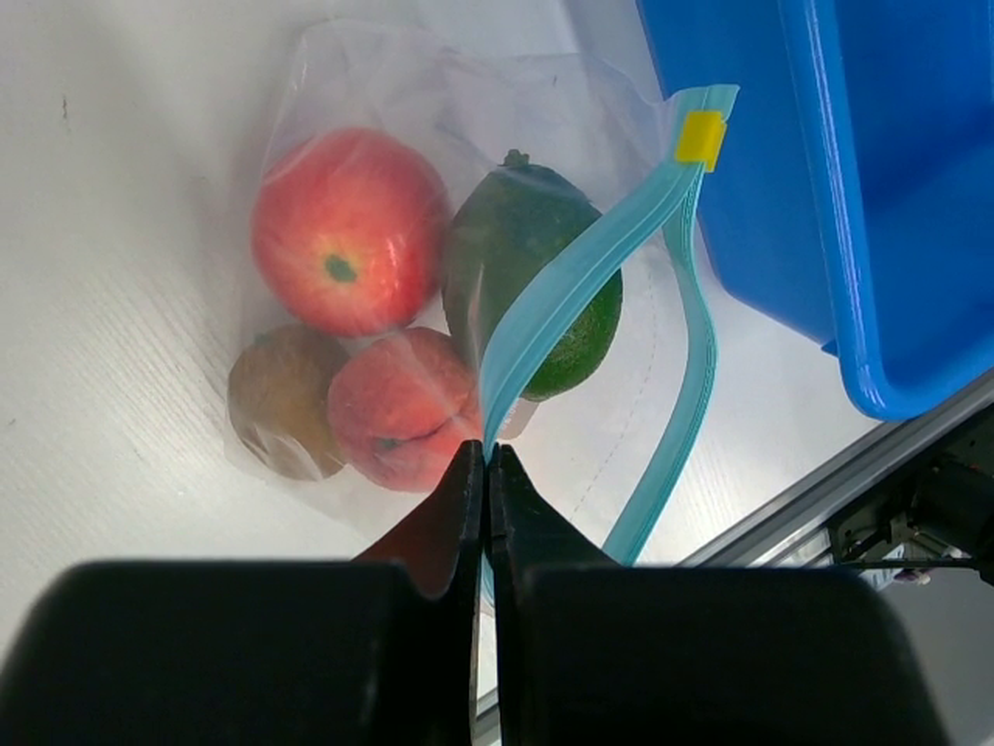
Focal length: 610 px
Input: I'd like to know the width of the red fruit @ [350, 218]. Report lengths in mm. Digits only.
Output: 67
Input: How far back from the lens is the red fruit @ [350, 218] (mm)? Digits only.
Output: 207
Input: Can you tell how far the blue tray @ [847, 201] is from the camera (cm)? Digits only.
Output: 22.0
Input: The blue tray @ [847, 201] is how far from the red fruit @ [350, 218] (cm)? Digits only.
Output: 18.0
